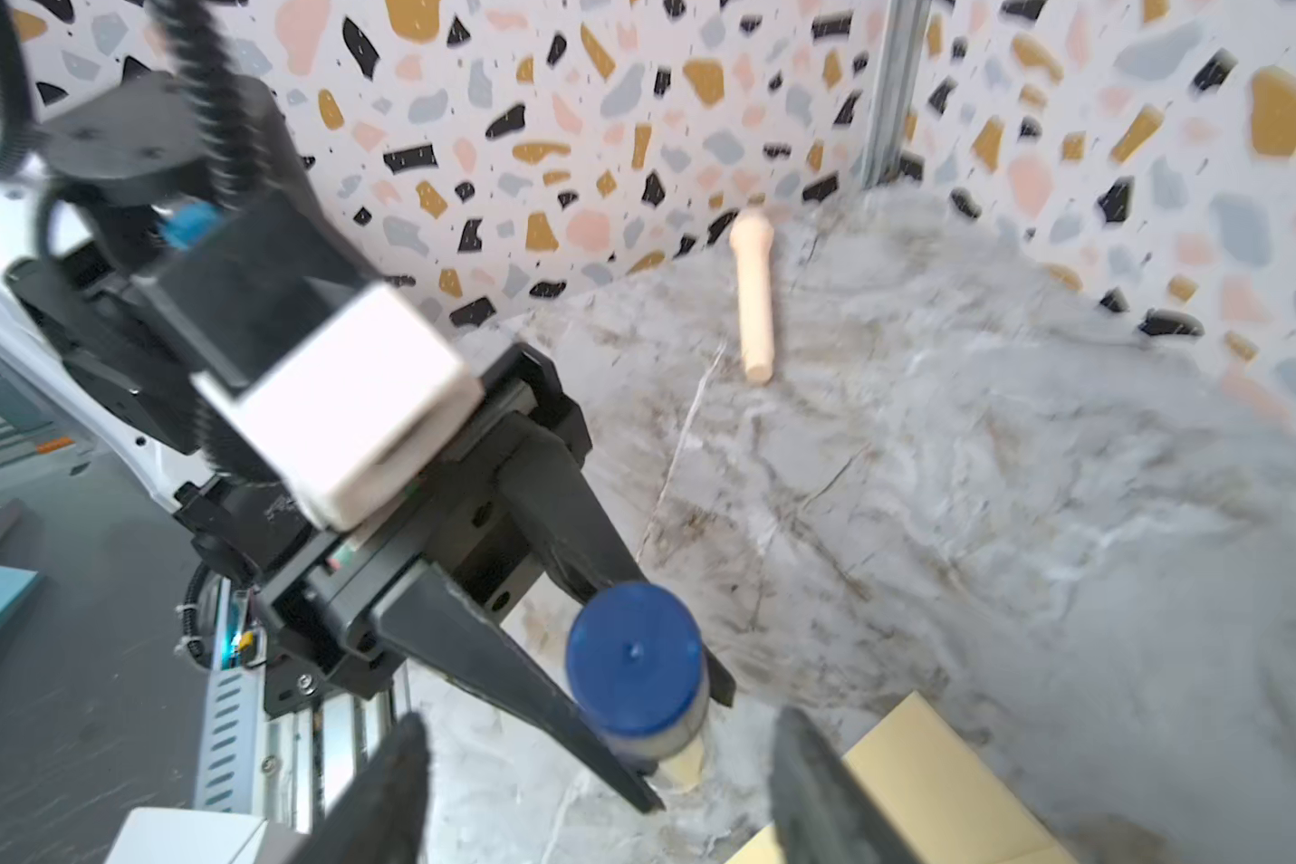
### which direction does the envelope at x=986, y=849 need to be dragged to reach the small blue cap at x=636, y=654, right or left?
left

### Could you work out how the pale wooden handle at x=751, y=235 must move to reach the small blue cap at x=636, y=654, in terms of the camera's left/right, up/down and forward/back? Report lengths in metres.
0.161 left, then 0.215 down, then 0.563 back

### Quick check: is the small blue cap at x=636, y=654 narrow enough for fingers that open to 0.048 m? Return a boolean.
True

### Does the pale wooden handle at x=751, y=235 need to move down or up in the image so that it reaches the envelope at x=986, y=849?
down

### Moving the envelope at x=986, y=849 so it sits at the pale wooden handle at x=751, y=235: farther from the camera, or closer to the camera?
farther

